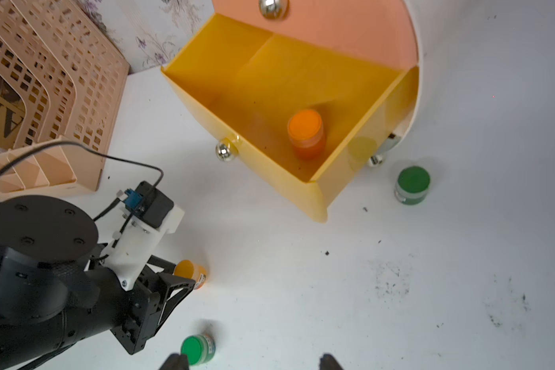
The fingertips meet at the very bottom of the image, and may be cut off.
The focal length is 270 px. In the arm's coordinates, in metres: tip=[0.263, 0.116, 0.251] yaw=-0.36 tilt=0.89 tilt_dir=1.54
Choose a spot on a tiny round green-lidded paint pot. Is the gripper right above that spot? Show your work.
Tiny round green-lidded paint pot: at (413, 182)
Where the gripper would land: (326, 339)
Gap right in the picture ≈ 0.111 m
Gap up in the picture ≈ 0.153 m
Picture right, in the arm's axes = (cos(yaw), sin(yaw)) = (cos(-0.36), sin(-0.36)) = (0.936, -0.352)
Picture up, in the arm's axes = (-sin(yaw), cos(yaw)) = (0.352, 0.936)
Move = gap right × picture right + gap up × picture up = 0.111 × (0.936, -0.352) + 0.153 × (0.352, 0.936) = (0.158, 0.104) m
New position = tip + move = (0.263, 0.116) + (0.158, 0.104) = (0.421, 0.220) m
Length of the move = √(0.158² + 0.104²) = 0.189 m
Lined up (within 0.02 m)? 0.189 ≥ 0.02, so no
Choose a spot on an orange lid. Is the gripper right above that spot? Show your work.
Orange lid: at (305, 124)
Where the gripper would land: (326, 339)
Gap right in the picture ≈ 0.012 m, ignoring height (the point only appears left of the landing spot because of the viewpoint)
Gap up in the picture ≈ 0.179 m
Picture right, in the arm's axes = (cos(yaw), sin(yaw)) = (cos(-0.36), sin(-0.36)) = (0.936, -0.352)
Picture up, in the arm's axes = (-sin(yaw), cos(yaw)) = (0.352, 0.936)
Move = gap right × picture right + gap up × picture up = 0.012 × (0.936, -0.352) + 0.179 × (0.352, 0.936) = (0.074, 0.163) m
New position = tip + move = (0.263, 0.116) + (0.074, 0.163) = (0.337, 0.279) m
Length of the move = √(0.074² + 0.163²) = 0.179 m
Lined up (within 0.02 m)? 0.179 ≥ 0.02, so no
